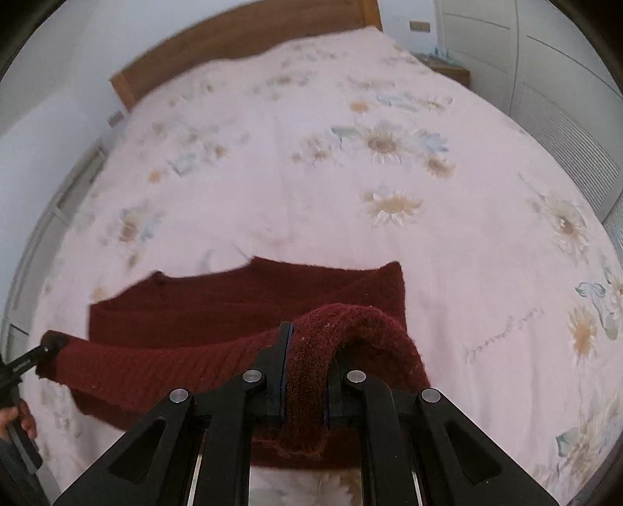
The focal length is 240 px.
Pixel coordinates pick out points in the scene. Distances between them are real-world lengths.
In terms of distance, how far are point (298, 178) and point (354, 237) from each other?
152 millimetres

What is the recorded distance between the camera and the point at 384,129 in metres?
0.409

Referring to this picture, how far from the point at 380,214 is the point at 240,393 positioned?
283 mm

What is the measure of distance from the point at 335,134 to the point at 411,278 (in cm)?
33.4

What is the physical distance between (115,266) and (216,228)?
26.6 centimetres

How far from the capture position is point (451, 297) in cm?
22.8

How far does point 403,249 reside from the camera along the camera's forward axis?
0.884 ft

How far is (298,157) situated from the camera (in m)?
0.408

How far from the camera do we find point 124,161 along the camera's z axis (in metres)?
0.718

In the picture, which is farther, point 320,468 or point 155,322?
point 155,322

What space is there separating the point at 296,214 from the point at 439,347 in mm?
250

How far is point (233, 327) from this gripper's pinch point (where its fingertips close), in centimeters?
14.2

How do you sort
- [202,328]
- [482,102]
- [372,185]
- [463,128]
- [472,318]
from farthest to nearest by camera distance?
[482,102] > [463,128] > [372,185] > [202,328] > [472,318]

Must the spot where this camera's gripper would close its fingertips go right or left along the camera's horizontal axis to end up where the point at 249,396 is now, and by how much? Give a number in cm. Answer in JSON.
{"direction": "left", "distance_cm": 2.0}

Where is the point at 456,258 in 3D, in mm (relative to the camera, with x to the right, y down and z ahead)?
(178, -9, 247)

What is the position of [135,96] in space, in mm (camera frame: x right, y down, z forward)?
(-1209, -1197, 1051)

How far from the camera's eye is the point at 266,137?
48.0 cm

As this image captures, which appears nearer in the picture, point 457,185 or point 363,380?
point 363,380

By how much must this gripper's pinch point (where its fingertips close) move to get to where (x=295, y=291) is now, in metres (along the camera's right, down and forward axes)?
(-0.013, -0.009, 0.129)

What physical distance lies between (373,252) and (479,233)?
151 mm

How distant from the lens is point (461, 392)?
17.9cm

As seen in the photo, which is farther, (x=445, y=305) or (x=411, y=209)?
(x=411, y=209)

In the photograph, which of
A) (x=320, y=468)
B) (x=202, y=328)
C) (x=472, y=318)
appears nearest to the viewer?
(x=320, y=468)

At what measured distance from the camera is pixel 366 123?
434 millimetres

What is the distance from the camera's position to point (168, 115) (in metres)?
0.783

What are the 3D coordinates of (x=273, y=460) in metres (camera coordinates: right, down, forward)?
(-0.031, 0.183, 0.171)

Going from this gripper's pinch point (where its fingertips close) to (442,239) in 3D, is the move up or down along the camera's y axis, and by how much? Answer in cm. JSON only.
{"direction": "up", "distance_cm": 6.9}
